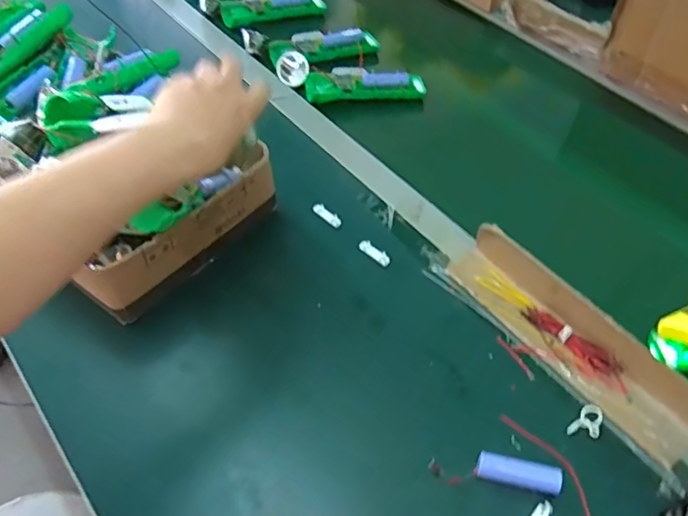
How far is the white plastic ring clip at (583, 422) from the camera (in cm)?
49.2
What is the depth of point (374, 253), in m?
0.604
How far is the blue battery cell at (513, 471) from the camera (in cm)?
45.8
